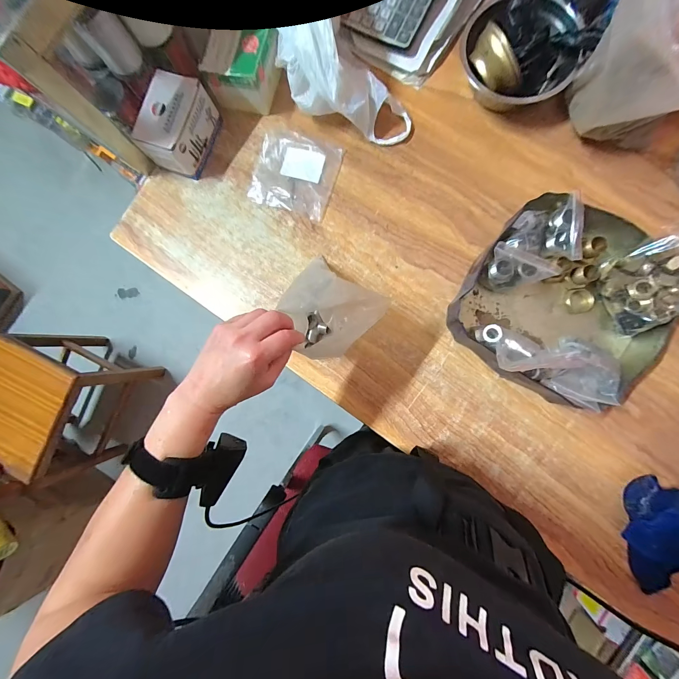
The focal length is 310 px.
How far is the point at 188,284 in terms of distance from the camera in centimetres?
53.8

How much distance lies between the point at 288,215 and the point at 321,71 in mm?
200

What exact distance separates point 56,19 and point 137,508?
1.890 feet

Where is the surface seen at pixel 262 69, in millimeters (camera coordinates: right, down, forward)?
(-123, -429, 487)

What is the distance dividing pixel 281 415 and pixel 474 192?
1.065 meters

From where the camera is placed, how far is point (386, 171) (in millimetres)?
517

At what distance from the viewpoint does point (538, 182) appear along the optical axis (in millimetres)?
488

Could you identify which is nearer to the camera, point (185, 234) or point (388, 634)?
point (388, 634)

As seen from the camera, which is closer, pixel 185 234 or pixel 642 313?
pixel 642 313

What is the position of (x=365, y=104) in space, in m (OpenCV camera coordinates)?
(0.040, -0.360, 0.469)

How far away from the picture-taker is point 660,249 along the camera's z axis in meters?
0.393

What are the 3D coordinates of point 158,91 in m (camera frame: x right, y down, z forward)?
(-0.289, -0.395, 0.488)

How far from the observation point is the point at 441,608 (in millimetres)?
174

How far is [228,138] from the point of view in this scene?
555mm

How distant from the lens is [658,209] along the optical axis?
47.0 centimetres

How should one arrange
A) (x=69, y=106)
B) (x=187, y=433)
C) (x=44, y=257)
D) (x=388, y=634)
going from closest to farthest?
(x=388, y=634) → (x=187, y=433) → (x=69, y=106) → (x=44, y=257)

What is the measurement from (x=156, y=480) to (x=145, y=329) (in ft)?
4.411

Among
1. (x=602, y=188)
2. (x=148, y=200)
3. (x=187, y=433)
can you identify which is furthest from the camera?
(x=148, y=200)

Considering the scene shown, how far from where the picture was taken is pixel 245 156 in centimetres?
54.3

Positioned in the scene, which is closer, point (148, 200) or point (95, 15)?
point (95, 15)

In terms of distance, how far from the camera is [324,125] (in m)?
0.531

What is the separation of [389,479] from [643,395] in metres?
0.419

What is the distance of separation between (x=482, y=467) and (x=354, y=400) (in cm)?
21.9
